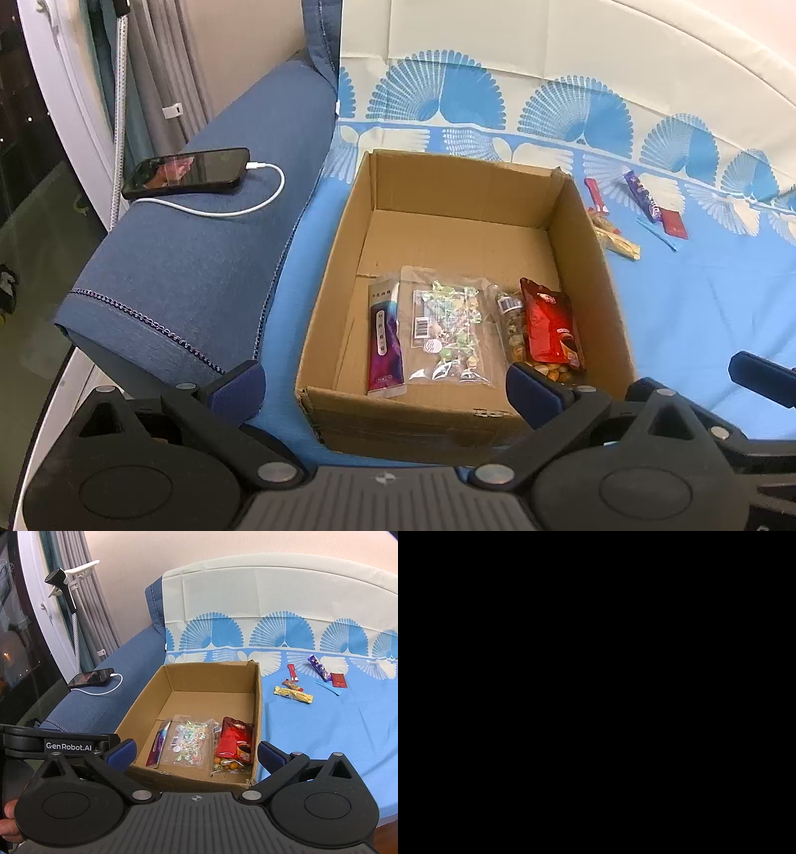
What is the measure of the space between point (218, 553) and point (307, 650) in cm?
59.8

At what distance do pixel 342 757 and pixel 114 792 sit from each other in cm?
10.6

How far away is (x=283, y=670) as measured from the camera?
0.62 m

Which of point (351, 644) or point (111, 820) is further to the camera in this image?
point (351, 644)

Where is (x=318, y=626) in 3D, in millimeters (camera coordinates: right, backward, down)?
(477, -584, -280)

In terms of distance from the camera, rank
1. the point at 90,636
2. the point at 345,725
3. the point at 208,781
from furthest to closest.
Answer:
the point at 90,636
the point at 345,725
the point at 208,781

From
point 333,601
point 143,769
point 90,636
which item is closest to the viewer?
point 143,769

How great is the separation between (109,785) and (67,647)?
1246mm

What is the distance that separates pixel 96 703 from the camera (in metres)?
0.44

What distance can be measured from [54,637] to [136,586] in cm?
61.6

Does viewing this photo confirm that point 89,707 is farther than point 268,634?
No

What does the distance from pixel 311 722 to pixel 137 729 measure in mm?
442

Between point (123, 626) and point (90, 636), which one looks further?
point (123, 626)

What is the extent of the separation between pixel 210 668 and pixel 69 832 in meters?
0.50

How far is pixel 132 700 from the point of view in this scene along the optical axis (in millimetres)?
556

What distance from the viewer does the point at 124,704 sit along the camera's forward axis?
1.712ft

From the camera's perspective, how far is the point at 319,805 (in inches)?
1.74

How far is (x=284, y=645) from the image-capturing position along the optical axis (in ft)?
2.12

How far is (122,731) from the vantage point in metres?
0.37

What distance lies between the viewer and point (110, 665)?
0.58 m

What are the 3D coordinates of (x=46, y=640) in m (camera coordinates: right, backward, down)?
(-0.948, -0.834, -0.355)

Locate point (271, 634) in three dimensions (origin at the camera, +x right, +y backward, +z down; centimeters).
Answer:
(28.6, -64.9, -24.3)

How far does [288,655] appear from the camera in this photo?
0.64 meters
